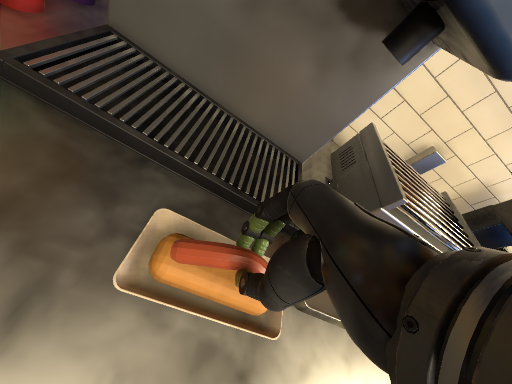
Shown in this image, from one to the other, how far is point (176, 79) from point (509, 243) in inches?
45.89

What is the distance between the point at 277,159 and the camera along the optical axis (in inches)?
16.25

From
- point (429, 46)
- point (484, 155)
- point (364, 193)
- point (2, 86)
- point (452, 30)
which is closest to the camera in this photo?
point (452, 30)

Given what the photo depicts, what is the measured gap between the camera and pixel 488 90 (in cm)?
53.7

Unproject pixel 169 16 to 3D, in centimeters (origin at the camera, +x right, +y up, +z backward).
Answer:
(-13.3, 27.1, -30.6)

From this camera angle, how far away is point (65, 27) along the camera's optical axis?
1.032 ft

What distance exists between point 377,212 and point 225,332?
0.344 metres

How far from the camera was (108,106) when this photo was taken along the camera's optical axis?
28.3 cm

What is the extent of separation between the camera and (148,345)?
187 mm

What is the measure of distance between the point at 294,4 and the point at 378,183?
348 millimetres

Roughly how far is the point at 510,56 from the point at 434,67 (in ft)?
1.618

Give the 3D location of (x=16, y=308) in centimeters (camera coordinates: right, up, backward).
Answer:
(-18.8, -9.1, -15.6)

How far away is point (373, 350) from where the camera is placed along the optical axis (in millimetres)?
63

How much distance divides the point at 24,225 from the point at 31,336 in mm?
93

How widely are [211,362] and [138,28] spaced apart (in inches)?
19.06

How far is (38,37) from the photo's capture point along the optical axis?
0.919 ft

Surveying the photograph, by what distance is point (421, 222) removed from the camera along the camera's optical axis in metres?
0.414

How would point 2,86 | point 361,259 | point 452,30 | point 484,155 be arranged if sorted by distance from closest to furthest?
point 361,259
point 452,30
point 2,86
point 484,155

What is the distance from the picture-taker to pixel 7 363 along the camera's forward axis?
0.142 m

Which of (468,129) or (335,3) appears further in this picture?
(468,129)

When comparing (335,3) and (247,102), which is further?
(247,102)

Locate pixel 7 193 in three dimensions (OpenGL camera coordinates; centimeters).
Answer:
(-23.1, -0.1, -18.5)

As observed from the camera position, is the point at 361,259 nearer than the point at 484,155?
Yes
